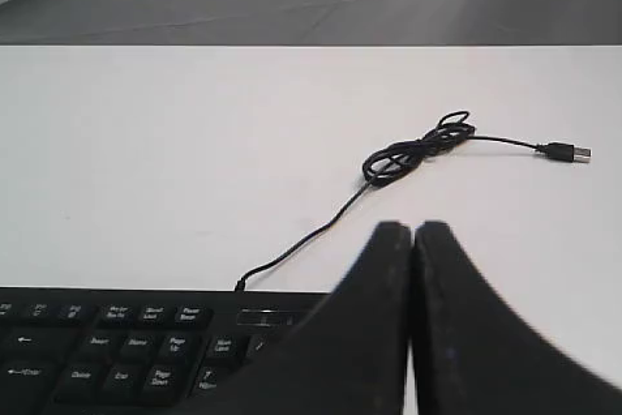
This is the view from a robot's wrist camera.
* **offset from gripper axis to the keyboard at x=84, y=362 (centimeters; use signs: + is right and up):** (-15.4, -14.5)
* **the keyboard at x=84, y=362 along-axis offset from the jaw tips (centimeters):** 15.4
